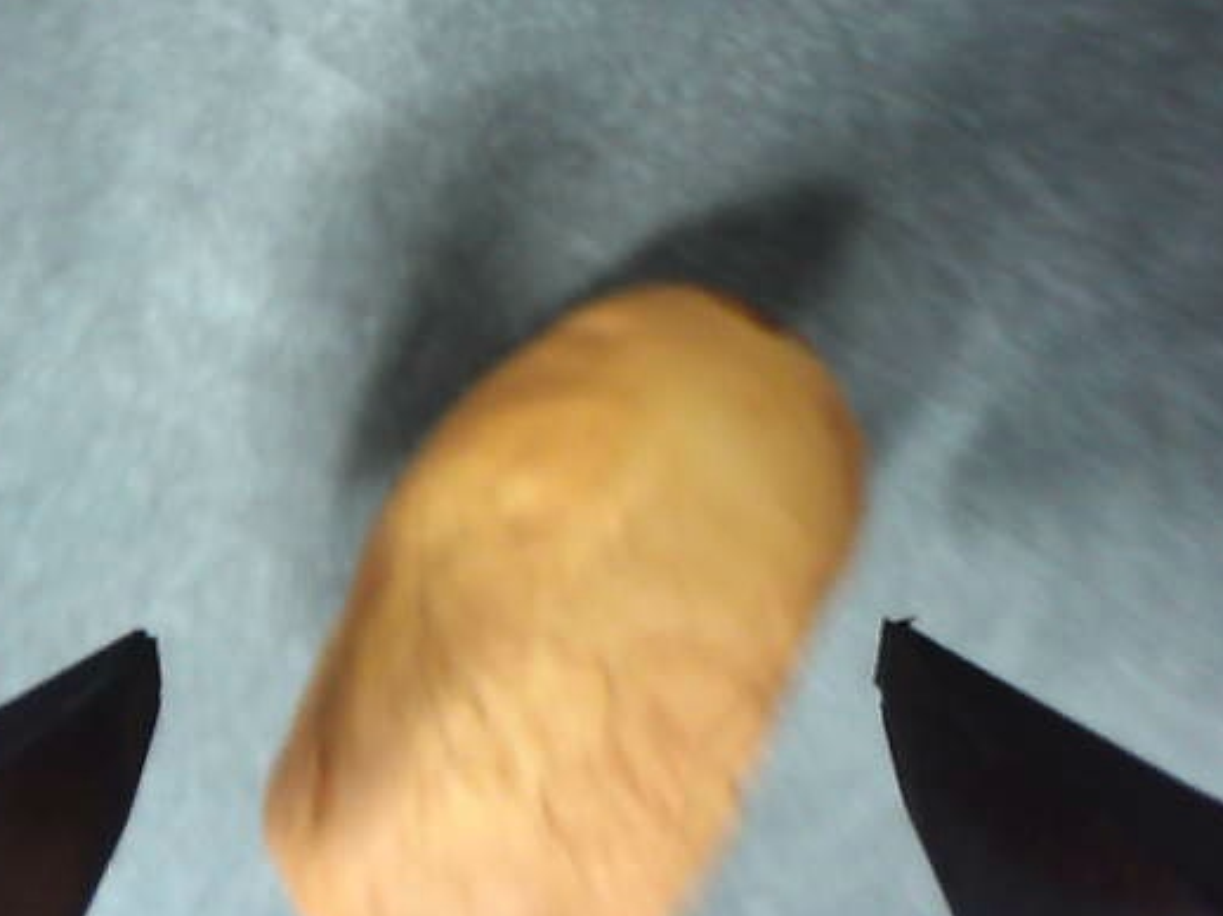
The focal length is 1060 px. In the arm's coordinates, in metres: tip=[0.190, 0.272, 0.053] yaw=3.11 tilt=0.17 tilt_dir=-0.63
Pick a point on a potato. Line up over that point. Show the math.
Potato: pixel (607, 551)
Where the gripper would land: (523, 663)
Gap right in the image: about 0.009 m
Gap up in the image: about 0.021 m
Image right, in the arm's axes = (cos(yaw), sin(yaw)) = (cos(3.11), sin(3.11)) = (-1.000, 0.032)
Image up, in the arm's axes = (-sin(yaw), cos(yaw)) = (-0.032, -1.000)
Move = gap right * image right + gap up * image up = 0.009 * (-1.000, 0.032) + 0.021 * (-0.032, -1.000) = (-0.010, -0.021) m
Target = tip + move = (0.190, 0.272) + (-0.010, -0.021) = (0.180, 0.251) m
Distance to move = sqrt((-0.010)^2 + (-0.021)^2) = 0.023 m
Lined up already (within 0.02 m)? 0.023 >= 0.02, so no
